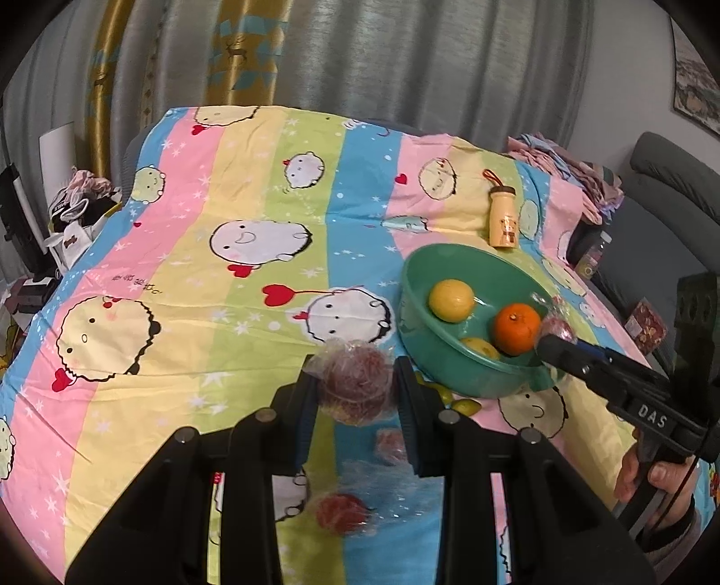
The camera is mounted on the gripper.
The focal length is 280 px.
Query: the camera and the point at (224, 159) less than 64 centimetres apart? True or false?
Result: true
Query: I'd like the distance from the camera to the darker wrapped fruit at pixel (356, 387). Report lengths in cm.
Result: 9.6 centimetres
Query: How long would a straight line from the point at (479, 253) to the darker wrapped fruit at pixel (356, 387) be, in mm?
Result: 316 millimetres
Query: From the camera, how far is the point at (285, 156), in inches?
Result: 18.5 inches
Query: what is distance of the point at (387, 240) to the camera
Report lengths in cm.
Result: 48.5 centimetres
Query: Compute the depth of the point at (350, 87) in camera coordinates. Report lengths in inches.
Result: 29.2 inches
